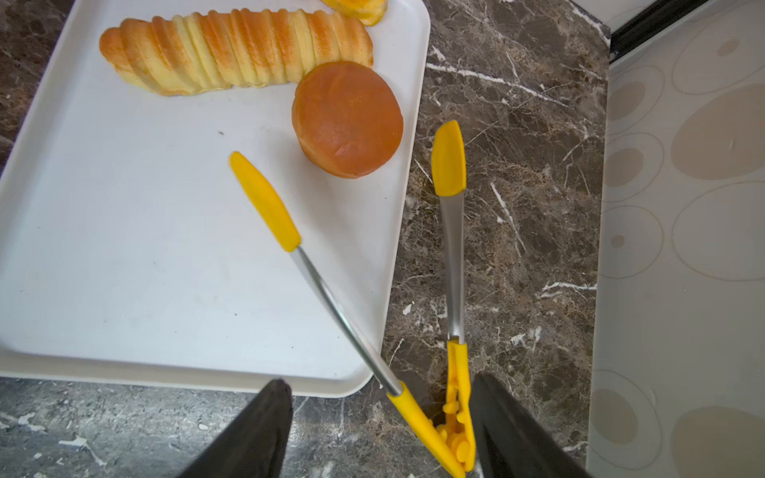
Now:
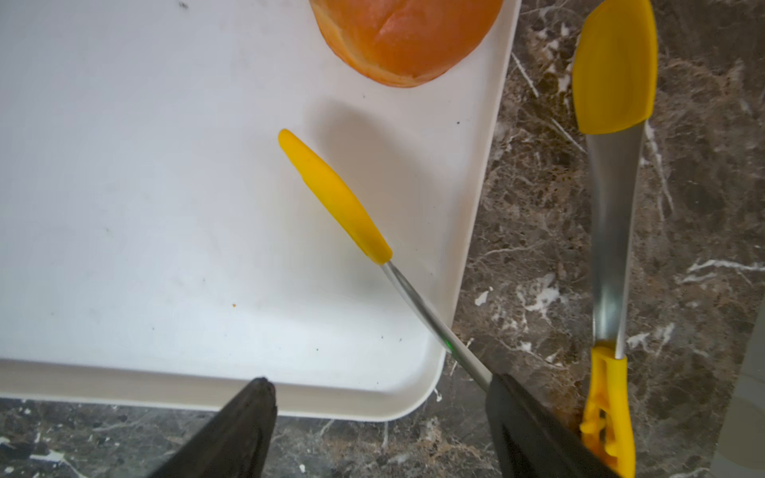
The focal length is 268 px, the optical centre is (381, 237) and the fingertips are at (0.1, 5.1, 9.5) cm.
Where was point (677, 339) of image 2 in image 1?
[544, 338]
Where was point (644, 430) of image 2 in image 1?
[534, 410]
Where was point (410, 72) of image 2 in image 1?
[353, 172]
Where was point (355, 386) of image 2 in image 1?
[319, 375]
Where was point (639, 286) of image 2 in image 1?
[512, 301]
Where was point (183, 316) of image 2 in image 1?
[199, 322]
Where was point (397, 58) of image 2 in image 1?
[345, 165]
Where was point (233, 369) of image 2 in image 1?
[230, 362]
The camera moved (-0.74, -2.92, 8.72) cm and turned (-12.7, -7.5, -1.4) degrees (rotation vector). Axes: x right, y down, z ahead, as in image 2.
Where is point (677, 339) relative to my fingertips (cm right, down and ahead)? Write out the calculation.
Same point in image 1: (544, 338)
Lens distortion: small
Corrected for the turn = (544, 338) rotated by (12.7, 7.5, 1.4) degrees = (582, 285)
Disparity in x = 582 - 677 = -95 px
Pixels from centre = 582 - 381 = 201 px
Depth = (focal length × move right - pixels from centre × move ahead) / disparity = (268 × (-0.74) - 201 × 8.72) / (-95) = (-198.32 - 1752.72) / (-95) = -1951.04 / (-95) = 20.5 cm
Right of the camera ≈ 22.8 cm
Down from the camera ≈ 7.3 cm
Offset = (right, down, depth) - fingertips = (22.8, 7.3, 20.5) - (0.1, 5.1, 9.5) = (22.7, 2.2, 11.0) cm
Is that point where the fingertips would close? no
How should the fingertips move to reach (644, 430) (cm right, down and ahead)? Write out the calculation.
Same point in image 1: (534, 410)
Lens distortion: small
Corrected for the turn = (534, 410) rotated by (12.7, 7.5, 1.4) degrees = (560, 349)
Disparity in x = 560 - 644 = -84 px
Pixels from centre = 560 - 381 = 179 px
Depth = (focal length × move right - pixels from centre × move ahead) / disparity = (268 × (-0.74) - 179 × 8.72) / (-84) = (-198.32 - 1560.88) / (-84) = -1759.2 / (-84) = 20.9 cm
Right of the camera ≈ 20.6 cm
Down from the camera ≈ 14.1 cm
Offset = (right, down, depth) - fingertips = (20.6, 14.1, 20.9) - (0.1, 5.1, 9.5) = (20.5, 9.0, 11.4) cm
Is that point where the fingertips would close? no
